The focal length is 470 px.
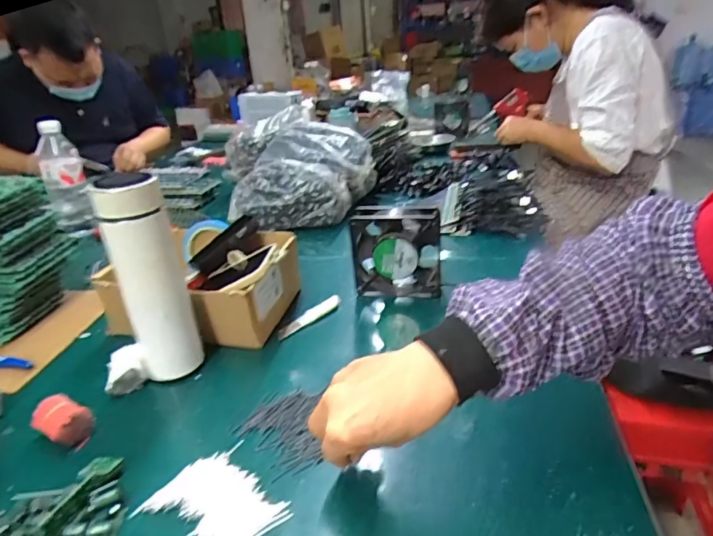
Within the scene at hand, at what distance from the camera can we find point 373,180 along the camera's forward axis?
1044 millimetres

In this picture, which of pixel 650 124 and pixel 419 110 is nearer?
pixel 650 124

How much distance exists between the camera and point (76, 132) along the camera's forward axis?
1.487 meters

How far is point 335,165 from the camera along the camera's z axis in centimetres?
96.5

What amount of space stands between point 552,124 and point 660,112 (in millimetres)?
234

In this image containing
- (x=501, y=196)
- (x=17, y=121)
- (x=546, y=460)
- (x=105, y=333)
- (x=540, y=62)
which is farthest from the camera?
(x=17, y=121)

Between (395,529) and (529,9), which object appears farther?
(529,9)

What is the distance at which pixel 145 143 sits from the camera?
143.9 cm

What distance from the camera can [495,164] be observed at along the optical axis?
1.218m

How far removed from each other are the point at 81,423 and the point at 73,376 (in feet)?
0.412

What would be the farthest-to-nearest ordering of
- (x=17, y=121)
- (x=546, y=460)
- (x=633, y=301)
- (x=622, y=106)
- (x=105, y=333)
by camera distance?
1. (x=17, y=121)
2. (x=622, y=106)
3. (x=105, y=333)
4. (x=546, y=460)
5. (x=633, y=301)

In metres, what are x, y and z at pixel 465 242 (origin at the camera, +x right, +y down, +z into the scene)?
(0.185, -0.043, 0.805)

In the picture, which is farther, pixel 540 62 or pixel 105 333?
pixel 540 62

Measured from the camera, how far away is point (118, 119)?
1535 mm

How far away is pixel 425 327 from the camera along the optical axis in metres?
0.656

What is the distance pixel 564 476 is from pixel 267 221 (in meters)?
0.677

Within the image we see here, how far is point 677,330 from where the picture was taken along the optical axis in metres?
0.347

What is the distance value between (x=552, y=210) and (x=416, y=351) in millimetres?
923

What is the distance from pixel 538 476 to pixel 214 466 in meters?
0.271

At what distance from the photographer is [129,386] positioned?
0.514m

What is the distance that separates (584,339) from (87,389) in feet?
1.686

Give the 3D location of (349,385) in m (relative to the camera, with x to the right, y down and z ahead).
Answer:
(-0.005, 0.084, 0.340)

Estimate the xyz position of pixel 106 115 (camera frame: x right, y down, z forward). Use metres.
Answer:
(-0.776, -0.473, 1.475)
